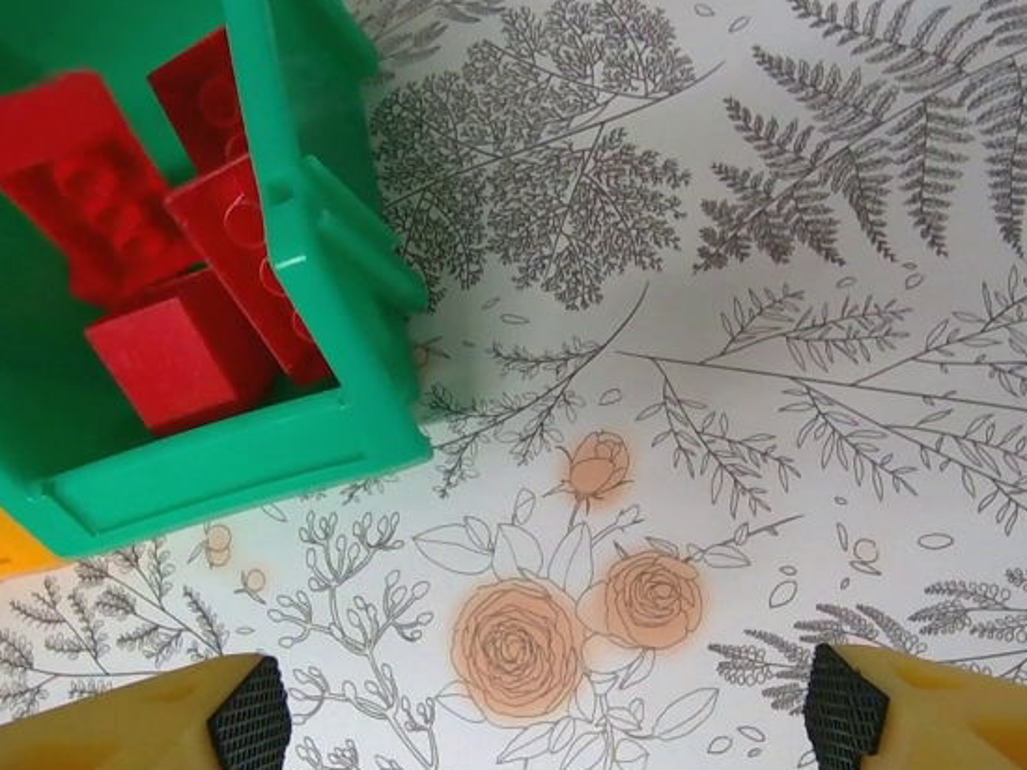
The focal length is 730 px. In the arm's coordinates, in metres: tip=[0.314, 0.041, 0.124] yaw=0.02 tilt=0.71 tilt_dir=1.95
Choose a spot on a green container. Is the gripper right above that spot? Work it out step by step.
Green container: at (36, 423)
Going straight down, the gripper lands at: (662, 620)
Offset right in the image ≈ -0.166 m
Offset up in the image ≈ 0.055 m
Image right, in the arm's axes = (cos(yaw), sin(yaw)) = (cos(0.02), sin(0.02)) = (1.000, 0.020)
Image up, in the arm's axes = (-sin(yaw), cos(yaw)) = (-0.020, 1.000)
Move = offset right · image right + offset up · image up = -0.166 · (1.000, 0.020) + 0.055 · (-0.020, 1.000) = (-0.167, 0.052) m
Goal = tip + move = (0.314, 0.041) + (-0.167, 0.052) = (0.147, 0.093) m
Length of the move = √((-0.167)² + 0.052²) = 0.175 m
Lined up (within 0.02 m)? 0.175 ≥ 0.02, so no
